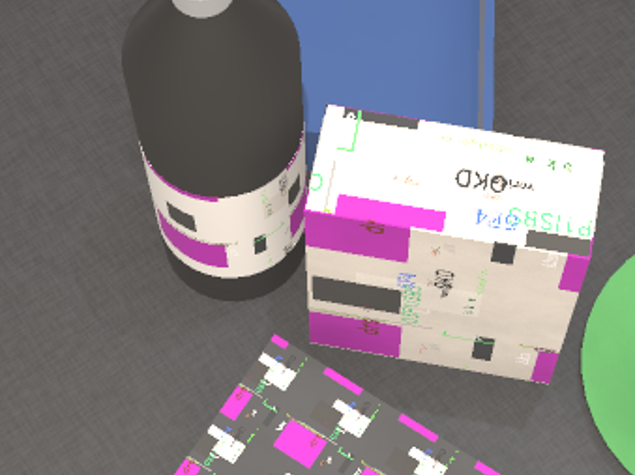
How far is the box at x=446, y=242 from where the picture was taken (centimetres)? Roughly is fine.
91 cm
How far is the point at x=615, y=161 from where the picture was taken (centimetres)? Roughly is fine.
114 cm
How far is the point at x=152, y=6 from where the picture was taken (centimetres)? Roughly is fine.
88 cm
How far is the point at x=109, y=103 from where the picture was taken (centimetres)? Roughly is fine.
116 cm
